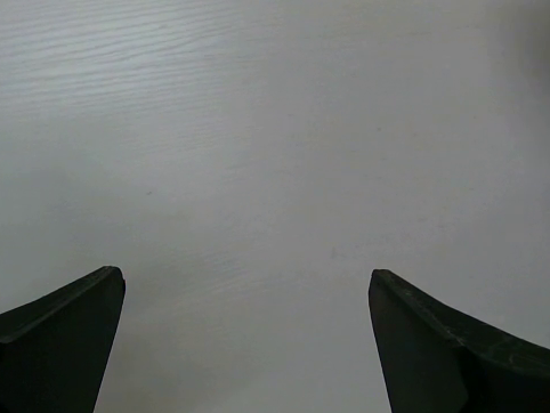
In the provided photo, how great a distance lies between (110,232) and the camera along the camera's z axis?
1.082 ft

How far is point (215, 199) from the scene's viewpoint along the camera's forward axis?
360mm

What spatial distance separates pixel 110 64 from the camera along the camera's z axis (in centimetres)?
32.1

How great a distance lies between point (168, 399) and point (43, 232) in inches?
6.58

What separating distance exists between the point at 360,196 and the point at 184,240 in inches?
6.50

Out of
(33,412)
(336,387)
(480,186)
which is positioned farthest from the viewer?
(480,186)

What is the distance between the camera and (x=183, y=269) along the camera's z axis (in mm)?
354

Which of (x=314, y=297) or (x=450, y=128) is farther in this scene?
(x=450, y=128)

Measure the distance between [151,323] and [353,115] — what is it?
246 millimetres

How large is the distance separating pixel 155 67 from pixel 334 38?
0.156 m

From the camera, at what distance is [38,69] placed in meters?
0.303

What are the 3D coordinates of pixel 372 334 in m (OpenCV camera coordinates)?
(0.095, 0.125, 0.433)

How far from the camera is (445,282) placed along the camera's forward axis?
46.4 centimetres

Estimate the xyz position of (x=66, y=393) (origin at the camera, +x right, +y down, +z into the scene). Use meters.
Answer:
(-0.052, 0.046, 0.107)

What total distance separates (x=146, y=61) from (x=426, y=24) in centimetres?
26.0

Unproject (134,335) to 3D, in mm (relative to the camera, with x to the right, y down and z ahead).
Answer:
(-110, 102, 343)

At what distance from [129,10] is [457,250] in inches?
14.73

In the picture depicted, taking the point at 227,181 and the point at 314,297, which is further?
the point at 314,297

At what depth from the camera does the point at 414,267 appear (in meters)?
0.446

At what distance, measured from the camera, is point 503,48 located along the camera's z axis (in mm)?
466

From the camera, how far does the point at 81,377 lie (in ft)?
0.380

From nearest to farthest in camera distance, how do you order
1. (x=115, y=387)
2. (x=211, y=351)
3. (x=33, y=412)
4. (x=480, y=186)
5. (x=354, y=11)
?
(x=33, y=412) → (x=115, y=387) → (x=211, y=351) → (x=354, y=11) → (x=480, y=186)

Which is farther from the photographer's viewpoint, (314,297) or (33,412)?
(314,297)
